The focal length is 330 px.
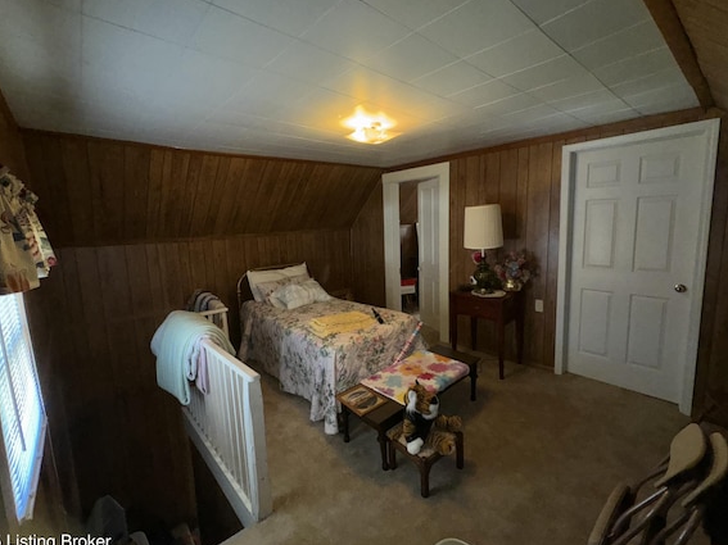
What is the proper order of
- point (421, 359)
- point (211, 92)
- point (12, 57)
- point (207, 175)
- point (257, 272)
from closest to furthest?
point (12, 57)
point (211, 92)
point (421, 359)
point (207, 175)
point (257, 272)

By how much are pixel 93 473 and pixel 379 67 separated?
419 centimetres

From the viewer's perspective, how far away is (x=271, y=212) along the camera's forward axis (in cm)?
384

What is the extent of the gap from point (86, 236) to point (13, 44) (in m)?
2.18

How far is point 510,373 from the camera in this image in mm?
3164

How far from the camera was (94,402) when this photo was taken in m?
3.13

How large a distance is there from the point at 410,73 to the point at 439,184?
7.29 ft

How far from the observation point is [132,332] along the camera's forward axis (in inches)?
130

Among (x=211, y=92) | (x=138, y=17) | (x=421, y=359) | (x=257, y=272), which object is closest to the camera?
(x=138, y=17)

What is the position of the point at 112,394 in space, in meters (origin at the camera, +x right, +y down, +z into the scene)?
(-2.44, 1.18, 3.22)

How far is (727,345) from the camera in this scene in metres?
2.31

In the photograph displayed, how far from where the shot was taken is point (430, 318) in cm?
437

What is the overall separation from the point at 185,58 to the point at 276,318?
7.20 feet

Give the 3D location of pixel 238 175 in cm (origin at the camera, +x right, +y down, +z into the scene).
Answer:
(-125, -97, 322)

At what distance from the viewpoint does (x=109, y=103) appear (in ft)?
5.92

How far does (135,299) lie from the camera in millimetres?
3266

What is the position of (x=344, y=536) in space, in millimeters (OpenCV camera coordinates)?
(-94, 1270, 1637)

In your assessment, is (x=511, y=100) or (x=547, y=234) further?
(x=547, y=234)

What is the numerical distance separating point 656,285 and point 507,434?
1.66 metres

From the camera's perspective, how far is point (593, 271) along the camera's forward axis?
9.52 feet

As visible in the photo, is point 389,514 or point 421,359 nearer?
point 389,514

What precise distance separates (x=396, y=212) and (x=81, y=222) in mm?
3251
